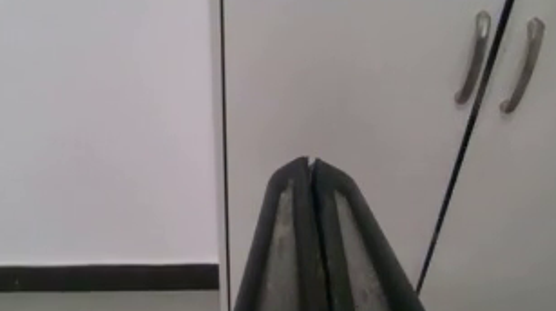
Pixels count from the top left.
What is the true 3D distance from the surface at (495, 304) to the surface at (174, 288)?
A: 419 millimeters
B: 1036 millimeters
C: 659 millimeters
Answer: C
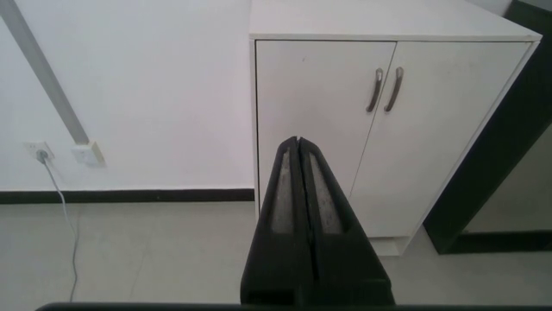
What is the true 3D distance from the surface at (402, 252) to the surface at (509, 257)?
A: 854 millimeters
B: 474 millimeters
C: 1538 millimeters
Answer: B
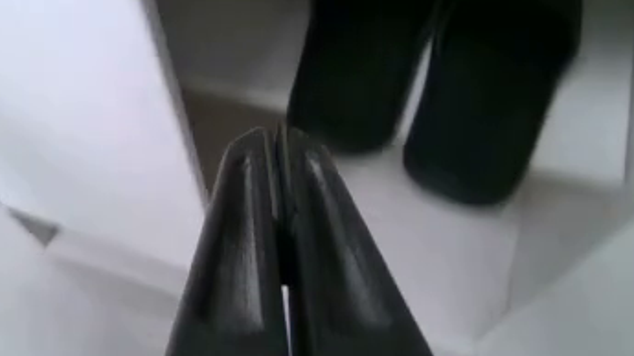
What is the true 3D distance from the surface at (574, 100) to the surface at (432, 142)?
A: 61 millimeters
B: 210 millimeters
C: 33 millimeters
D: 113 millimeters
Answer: D
